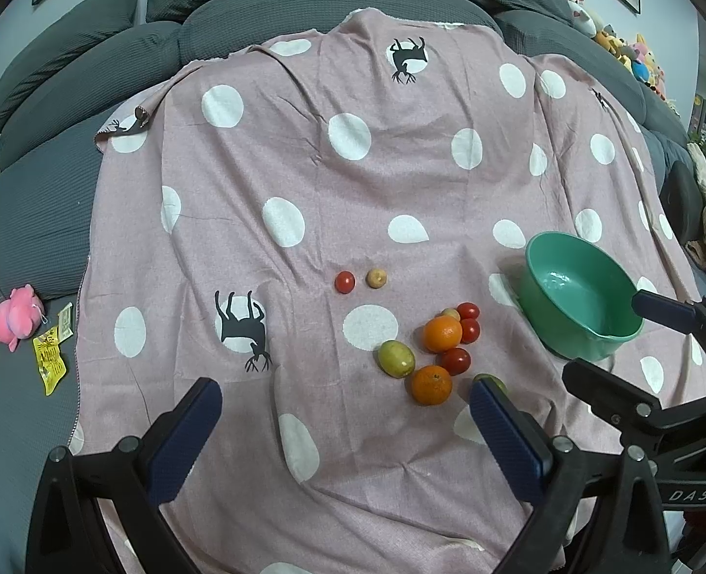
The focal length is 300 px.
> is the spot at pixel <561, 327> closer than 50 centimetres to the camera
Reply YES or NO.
YES
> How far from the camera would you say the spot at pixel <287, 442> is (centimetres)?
The spot at pixel <287, 442> sits about 23.3 centimetres away.
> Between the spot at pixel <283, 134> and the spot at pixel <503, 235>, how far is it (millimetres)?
410 millimetres or so.
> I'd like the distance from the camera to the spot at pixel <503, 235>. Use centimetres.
About 49.5 centimetres.
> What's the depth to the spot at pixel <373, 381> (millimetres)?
Looks like 312 millimetres.
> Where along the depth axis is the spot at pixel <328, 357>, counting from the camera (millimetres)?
337 millimetres or so.
